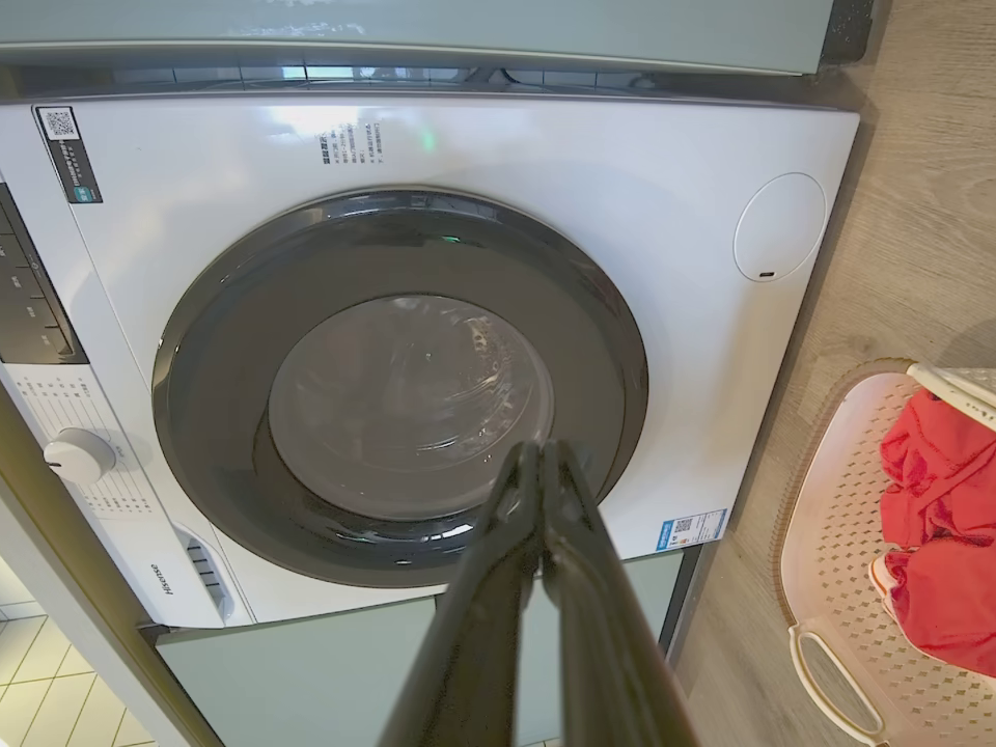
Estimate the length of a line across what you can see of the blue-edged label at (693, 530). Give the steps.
Actual span ≈ 10.8 cm
Edge pixels: (658, 537), (725, 524)
Span in the image = √((725 − 658)² + (537 − 524)²) = 68 px
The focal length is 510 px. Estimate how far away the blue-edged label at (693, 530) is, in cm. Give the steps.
Depth = focal length × actual span ÷ span in the image = 510 × 10.8 ÷ 68 = 81.0 cm
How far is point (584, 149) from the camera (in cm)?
45.9
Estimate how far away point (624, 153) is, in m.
0.468
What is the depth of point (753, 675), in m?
0.810
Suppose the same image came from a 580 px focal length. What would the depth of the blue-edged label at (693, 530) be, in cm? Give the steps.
Depth = focal length × actual span ÷ span in the image = 580 × 10.8 ÷ 68 = 92.1 cm
